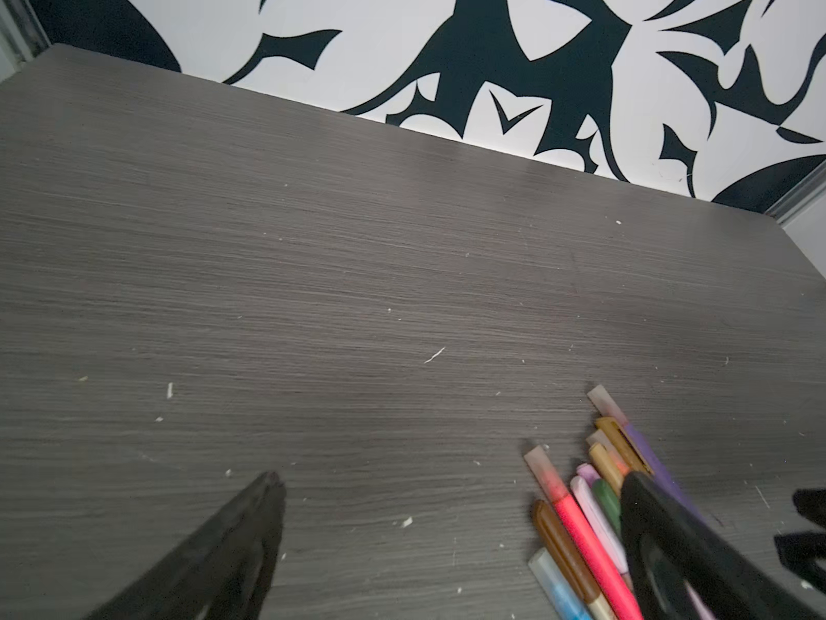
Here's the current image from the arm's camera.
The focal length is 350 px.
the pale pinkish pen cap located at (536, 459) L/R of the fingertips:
Right.
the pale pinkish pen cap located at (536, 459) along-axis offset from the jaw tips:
12 cm.
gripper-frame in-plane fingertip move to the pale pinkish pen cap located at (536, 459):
7 cm to the right, then 14 cm down.
